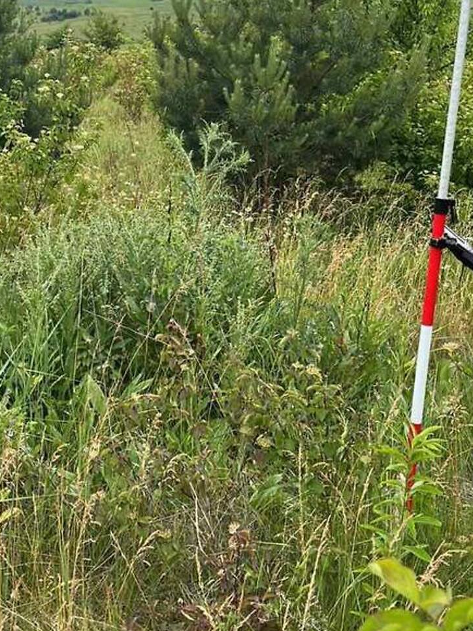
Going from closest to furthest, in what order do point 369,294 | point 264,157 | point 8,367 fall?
point 8,367 < point 369,294 < point 264,157

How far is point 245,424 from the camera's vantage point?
9.06 feet

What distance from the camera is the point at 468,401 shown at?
3.73 m

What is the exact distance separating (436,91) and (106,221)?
418cm

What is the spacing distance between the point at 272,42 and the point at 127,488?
4.86 meters

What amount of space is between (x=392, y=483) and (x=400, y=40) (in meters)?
6.66

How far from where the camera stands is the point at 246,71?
6.74m

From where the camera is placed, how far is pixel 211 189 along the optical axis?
4367 millimetres

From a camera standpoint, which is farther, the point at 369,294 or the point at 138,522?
the point at 369,294

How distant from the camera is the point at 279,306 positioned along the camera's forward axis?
381 centimetres

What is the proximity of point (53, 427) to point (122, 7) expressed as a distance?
33.6 m

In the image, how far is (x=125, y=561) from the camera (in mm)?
2526

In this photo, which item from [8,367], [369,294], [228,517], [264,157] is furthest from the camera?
[264,157]

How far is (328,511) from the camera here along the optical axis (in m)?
2.67

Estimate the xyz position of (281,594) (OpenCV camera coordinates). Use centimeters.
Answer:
(11, 70, 224)

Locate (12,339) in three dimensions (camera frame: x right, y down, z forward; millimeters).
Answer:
(-932, 103, 3528)

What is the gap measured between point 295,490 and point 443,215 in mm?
1005

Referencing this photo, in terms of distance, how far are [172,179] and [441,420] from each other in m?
2.66

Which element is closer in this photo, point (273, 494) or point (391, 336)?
point (273, 494)

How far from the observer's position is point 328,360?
11.1ft

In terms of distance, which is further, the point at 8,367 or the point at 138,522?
the point at 8,367

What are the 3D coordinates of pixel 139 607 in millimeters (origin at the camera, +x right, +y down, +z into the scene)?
(-278, 827, 2485)

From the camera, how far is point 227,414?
2859 mm
